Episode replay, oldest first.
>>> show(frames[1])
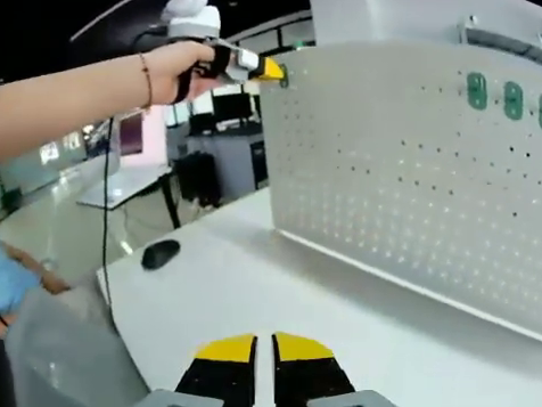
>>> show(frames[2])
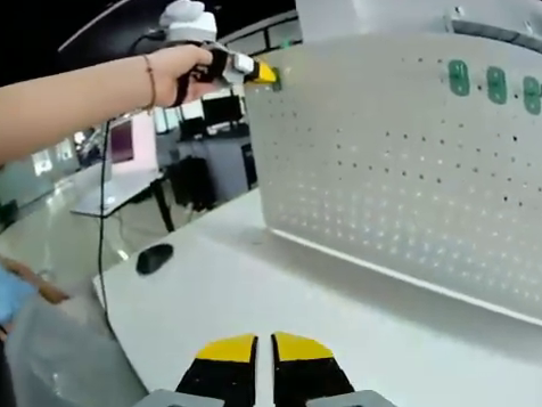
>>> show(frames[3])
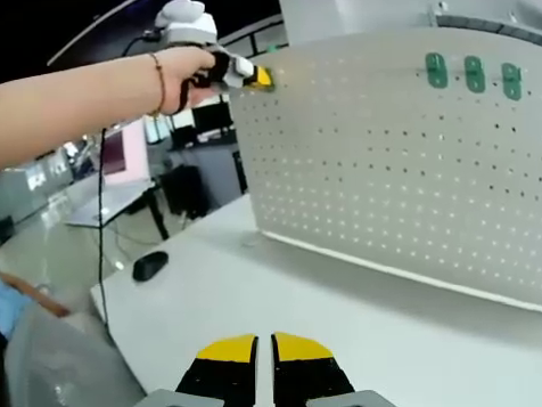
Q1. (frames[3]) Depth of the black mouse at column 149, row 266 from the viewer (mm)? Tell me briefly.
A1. 471 millimetres or so.

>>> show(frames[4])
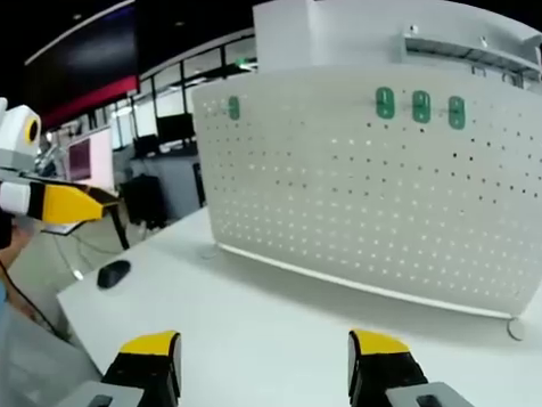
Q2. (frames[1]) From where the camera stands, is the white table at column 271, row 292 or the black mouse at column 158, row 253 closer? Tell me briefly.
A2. Closer: the white table

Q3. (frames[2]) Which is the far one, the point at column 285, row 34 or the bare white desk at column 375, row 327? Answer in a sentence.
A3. It's the point at column 285, row 34.

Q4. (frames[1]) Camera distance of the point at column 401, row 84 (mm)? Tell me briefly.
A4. Roughly 254 millimetres from the viewpoint.

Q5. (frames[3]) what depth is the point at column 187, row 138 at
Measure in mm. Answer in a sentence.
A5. That's 2850 millimetres.

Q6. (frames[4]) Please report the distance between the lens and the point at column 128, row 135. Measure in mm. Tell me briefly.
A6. Maybe 5127 millimetres.

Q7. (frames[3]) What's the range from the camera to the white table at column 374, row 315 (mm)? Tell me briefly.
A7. About 296 millimetres.

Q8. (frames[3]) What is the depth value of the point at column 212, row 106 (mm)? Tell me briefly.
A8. Close to 2898 millimetres.

